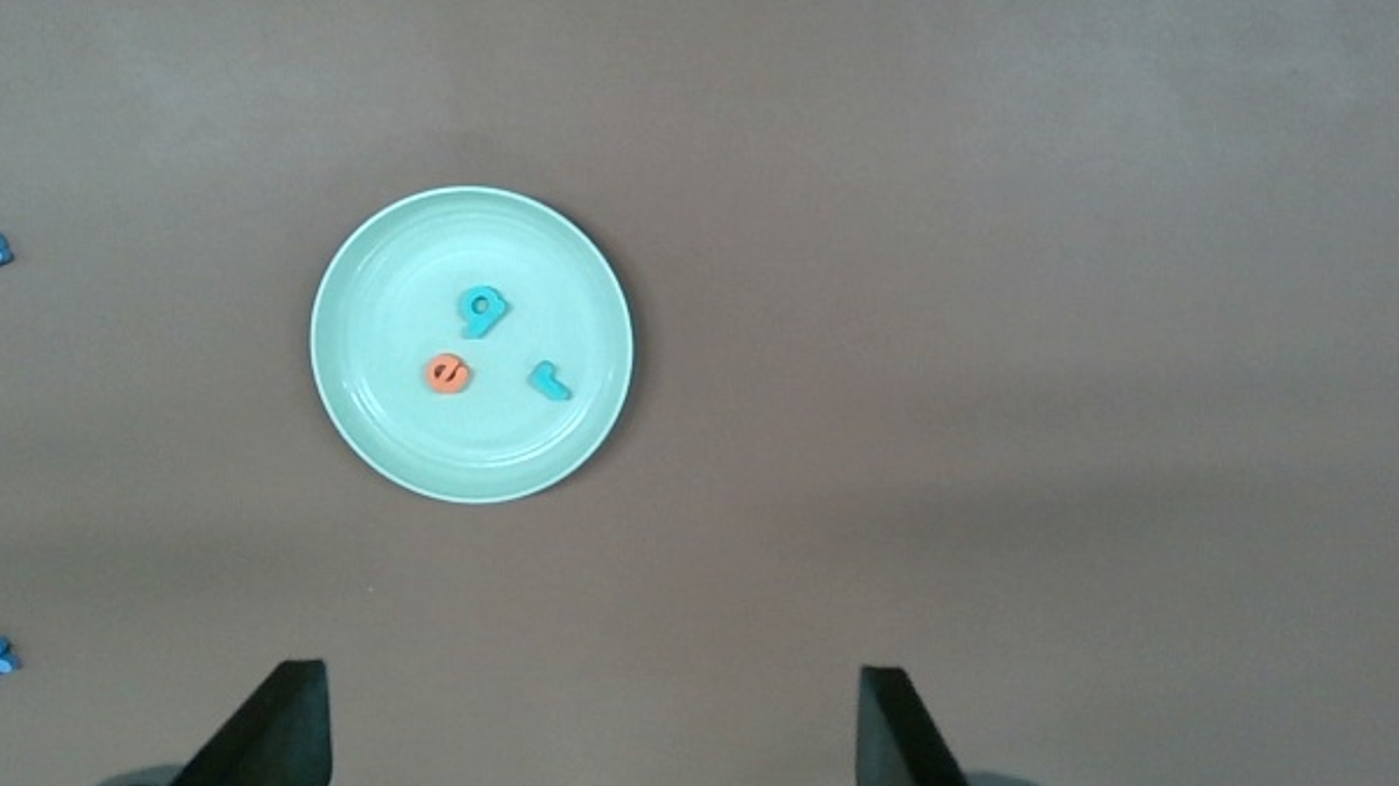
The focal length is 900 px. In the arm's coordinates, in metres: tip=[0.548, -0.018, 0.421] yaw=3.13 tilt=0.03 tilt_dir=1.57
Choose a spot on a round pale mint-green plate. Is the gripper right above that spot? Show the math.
Round pale mint-green plate: pixel (493, 442)
Going straight down, the gripper lands at: (637, 354)
Error right in the picture ≈ -0.094 m
Error up in the picture ≈ -0.057 m
Picture right, in the arm's axes = (cos(yaw), sin(yaw)) = (cos(3.13), sin(3.13)) = (-1.000, 0.012)
Picture up, in the arm's axes = (-sin(yaw), cos(yaw)) = (-0.012, -1.000)
Move = error right × picture right + error up × picture up = -0.094 × (-1.000, 0.012) + (-0.057) × (-0.012, -1.000) = (0.095, 0.056) m
New position = tip + move = (0.548, -0.018) + (0.095, 0.056) = (0.643, 0.038) m
Distance to move = √(0.095² + 0.056²) = 0.110 m
Lined up (within 0.02 m)? 0.110 ≥ 0.02, so no
